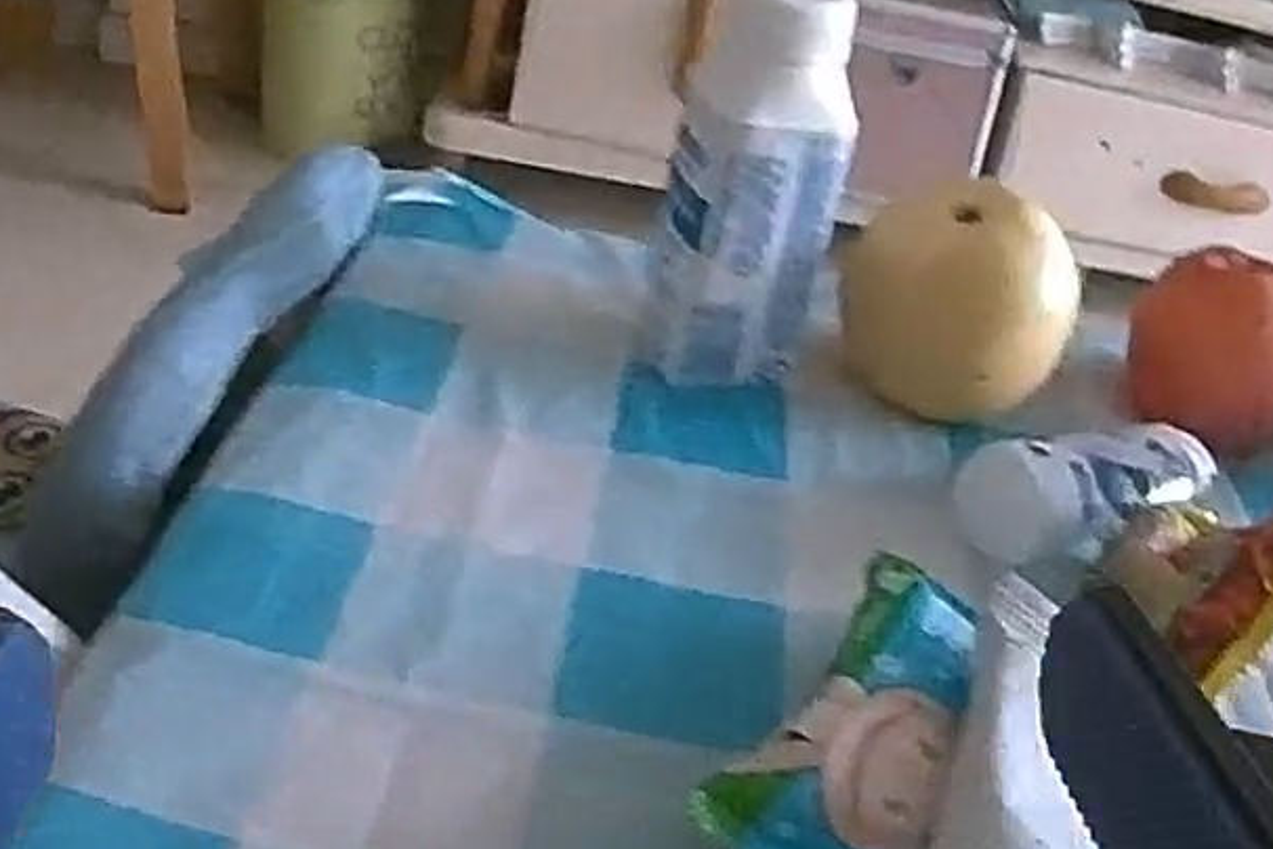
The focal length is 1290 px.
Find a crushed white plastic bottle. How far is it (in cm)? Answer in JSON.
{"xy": [769, 114], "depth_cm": 38.1}
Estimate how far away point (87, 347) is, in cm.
118.2
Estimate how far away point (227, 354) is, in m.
0.40
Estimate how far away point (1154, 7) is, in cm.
141.5
